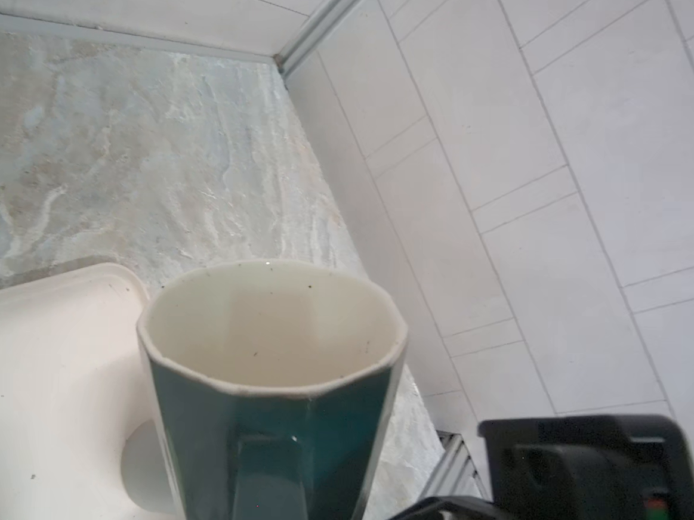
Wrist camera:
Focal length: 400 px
Of the point at column 201, row 38 and the point at column 156, row 285, the one in front from the camera's view is the point at column 156, row 285.
Of the point at column 536, row 433 and the point at column 397, row 58, the one in front from the camera's view is the point at column 536, row 433.
Of the point at column 133, row 307 and the point at column 113, row 419, the one in front from the camera's view is the point at column 113, row 419.
The camera is separated from the point at column 524, row 182 by 674 millimetres.
In the real scene, the point at column 113, row 419 and the point at column 536, row 433 are separated by 330 millimetres, point to point.
The distance of the point at column 133, row 307 from the point at column 201, row 38 is about 436 millimetres.
Measured point to point, the point at column 397, row 58 and the point at column 524, row 182 are 268 millimetres apart.
